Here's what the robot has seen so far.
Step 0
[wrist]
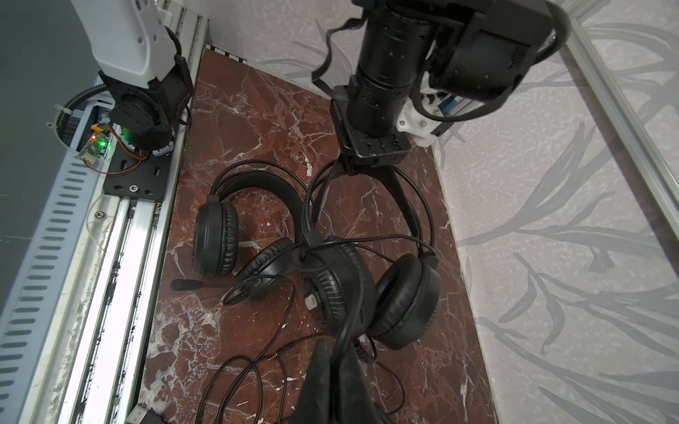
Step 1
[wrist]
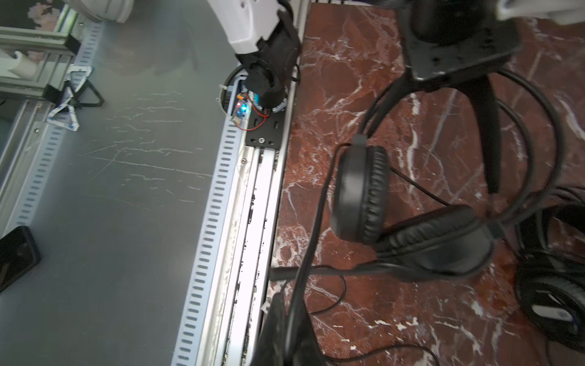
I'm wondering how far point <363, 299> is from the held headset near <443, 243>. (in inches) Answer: 8.4 inches
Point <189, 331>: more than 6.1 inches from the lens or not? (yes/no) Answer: yes
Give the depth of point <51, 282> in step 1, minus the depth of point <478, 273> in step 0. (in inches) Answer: -12.2 inches
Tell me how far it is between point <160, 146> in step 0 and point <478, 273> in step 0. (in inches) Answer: 31.3 inches
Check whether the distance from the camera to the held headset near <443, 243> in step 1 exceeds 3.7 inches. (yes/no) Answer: yes
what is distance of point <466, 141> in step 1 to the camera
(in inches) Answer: 15.1 inches
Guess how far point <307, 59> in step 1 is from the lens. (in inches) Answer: 17.2 inches
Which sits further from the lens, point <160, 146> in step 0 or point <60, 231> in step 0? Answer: point <160, 146> in step 0
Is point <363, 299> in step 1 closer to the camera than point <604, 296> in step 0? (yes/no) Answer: yes
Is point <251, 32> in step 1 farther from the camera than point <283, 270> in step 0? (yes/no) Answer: no
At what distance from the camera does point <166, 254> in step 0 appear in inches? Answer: 13.8 inches
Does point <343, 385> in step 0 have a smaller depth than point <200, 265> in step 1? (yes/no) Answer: yes
